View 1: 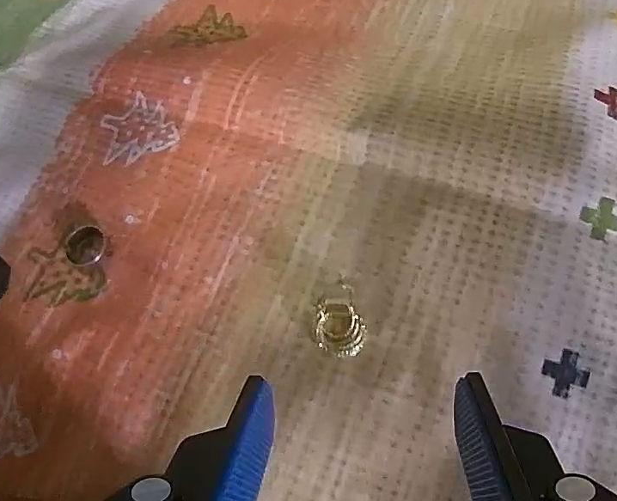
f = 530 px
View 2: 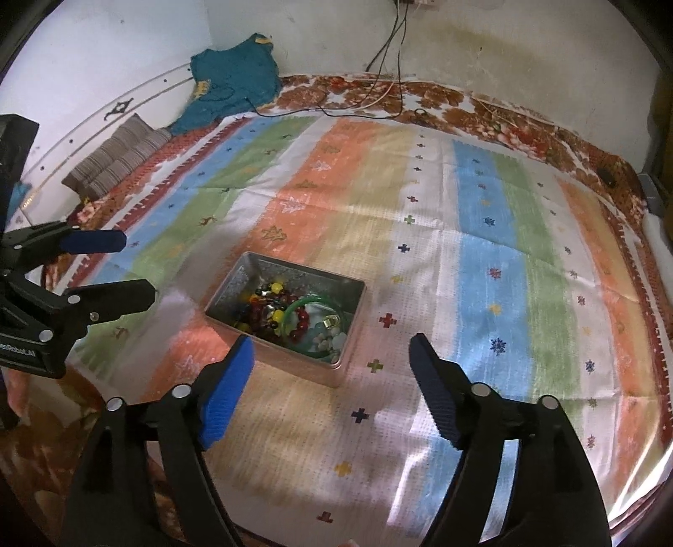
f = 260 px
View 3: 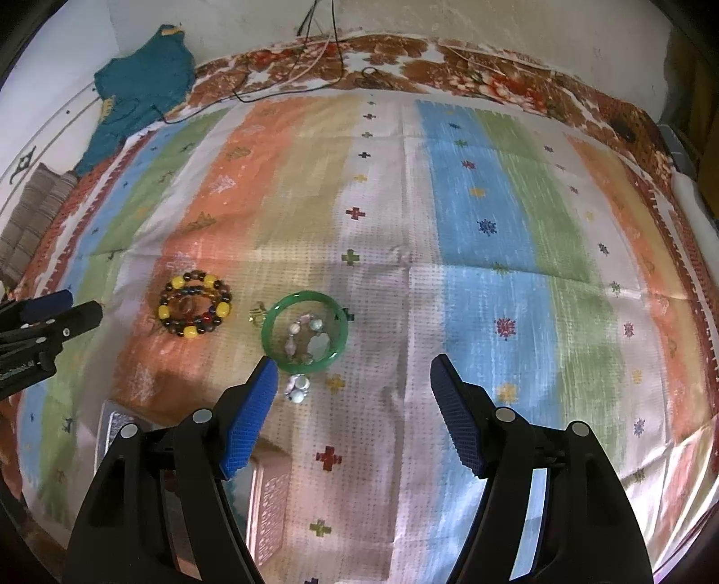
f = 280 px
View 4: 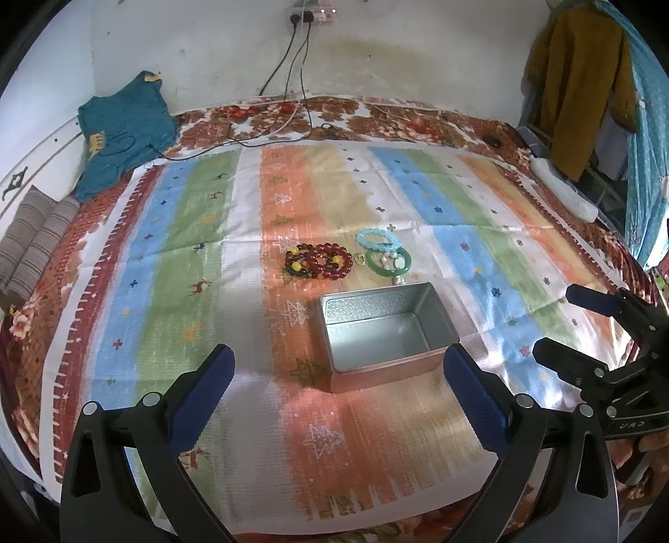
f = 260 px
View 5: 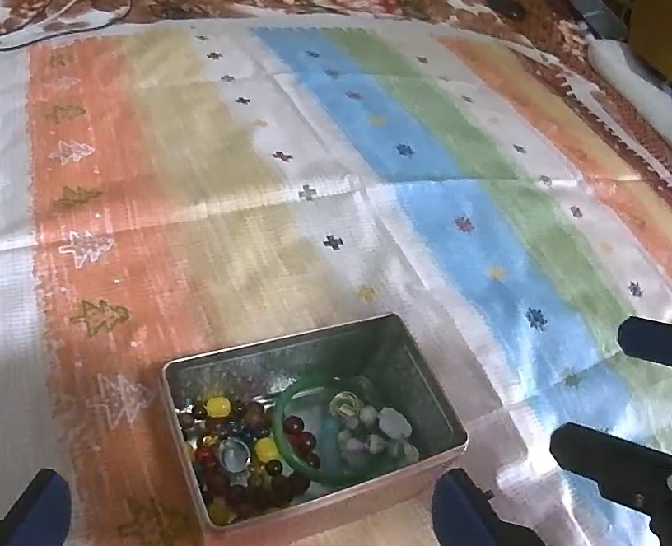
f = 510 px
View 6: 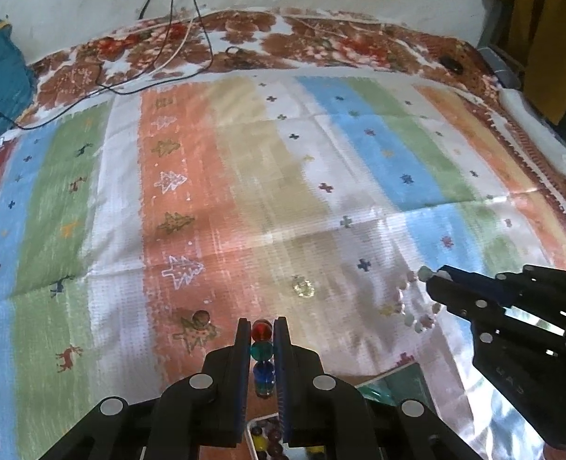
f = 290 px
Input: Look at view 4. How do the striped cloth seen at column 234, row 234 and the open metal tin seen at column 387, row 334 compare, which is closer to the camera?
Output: open metal tin
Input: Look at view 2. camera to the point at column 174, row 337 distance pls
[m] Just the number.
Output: 0.27
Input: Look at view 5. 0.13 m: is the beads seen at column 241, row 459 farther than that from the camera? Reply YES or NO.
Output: YES
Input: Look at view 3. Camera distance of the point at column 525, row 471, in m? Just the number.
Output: 0.05
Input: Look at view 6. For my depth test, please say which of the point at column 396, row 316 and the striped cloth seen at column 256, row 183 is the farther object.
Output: striped cloth seen at column 256, row 183
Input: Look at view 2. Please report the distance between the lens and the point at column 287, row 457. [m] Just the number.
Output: 0.19
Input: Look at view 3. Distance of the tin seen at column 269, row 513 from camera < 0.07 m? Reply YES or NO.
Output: NO
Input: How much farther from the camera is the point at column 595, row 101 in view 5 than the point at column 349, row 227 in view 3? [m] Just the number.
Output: 0.61
